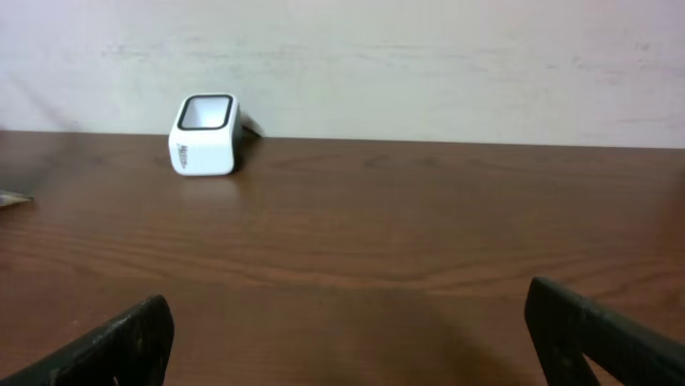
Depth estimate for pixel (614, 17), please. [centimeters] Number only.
47.8

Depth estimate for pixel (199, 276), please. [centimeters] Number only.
33.3

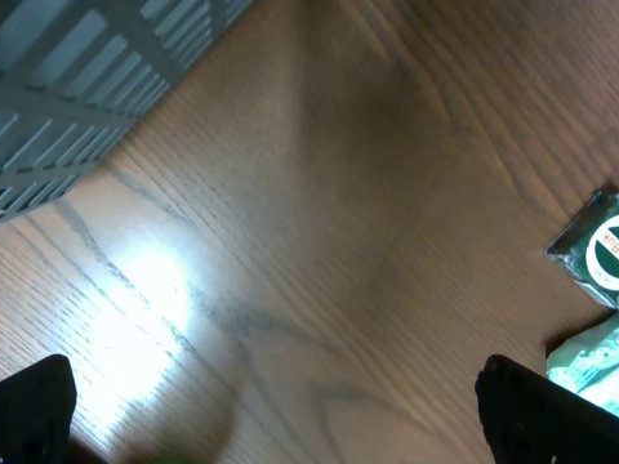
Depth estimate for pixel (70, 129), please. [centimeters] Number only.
17.2

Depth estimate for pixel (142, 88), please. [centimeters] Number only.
20.4

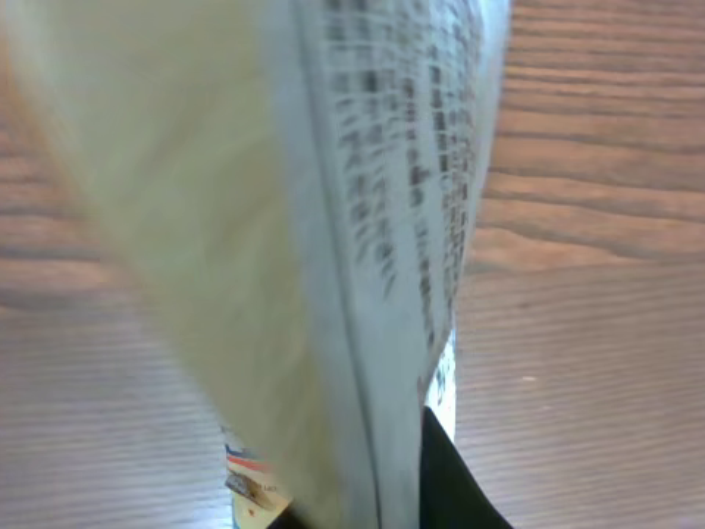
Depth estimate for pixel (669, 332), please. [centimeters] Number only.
23.0

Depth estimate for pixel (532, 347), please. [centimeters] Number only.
22.2

